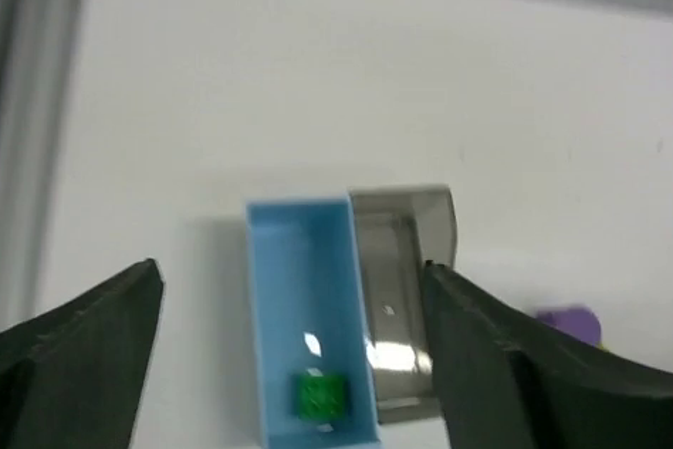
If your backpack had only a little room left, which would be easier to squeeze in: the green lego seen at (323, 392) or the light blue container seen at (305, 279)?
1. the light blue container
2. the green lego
2
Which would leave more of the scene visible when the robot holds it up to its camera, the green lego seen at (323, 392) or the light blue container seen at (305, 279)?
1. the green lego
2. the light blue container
1
